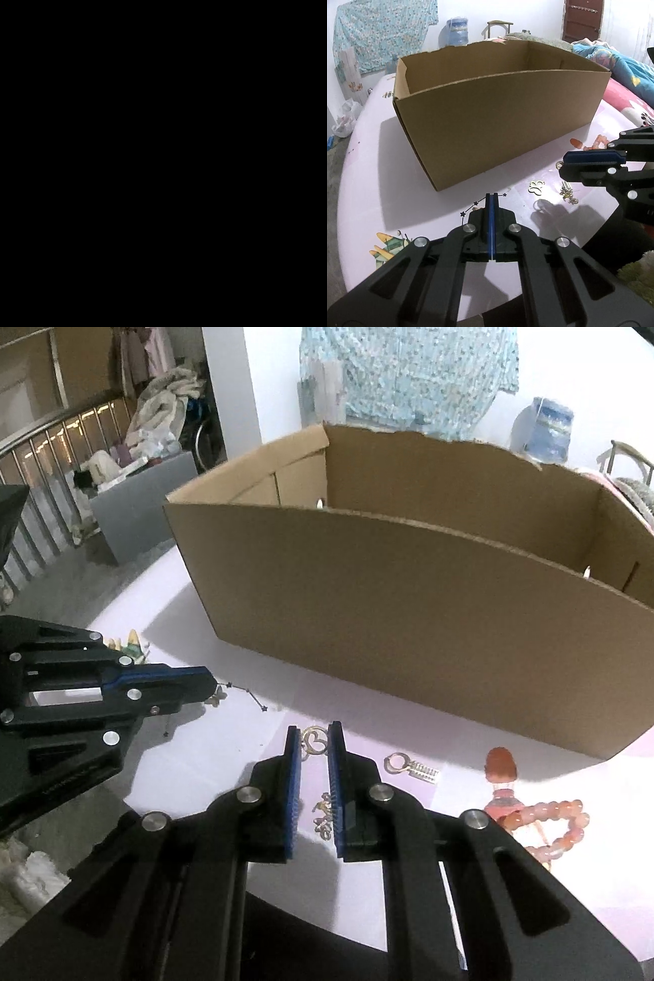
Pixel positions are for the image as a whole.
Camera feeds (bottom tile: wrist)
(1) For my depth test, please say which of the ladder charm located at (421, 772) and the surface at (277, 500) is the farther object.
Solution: surface at (277, 500)
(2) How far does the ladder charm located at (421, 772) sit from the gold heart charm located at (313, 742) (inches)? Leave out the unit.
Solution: 2.5
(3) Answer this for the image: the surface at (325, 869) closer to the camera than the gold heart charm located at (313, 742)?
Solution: Yes
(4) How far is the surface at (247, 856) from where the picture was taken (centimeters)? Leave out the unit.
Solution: 6.4
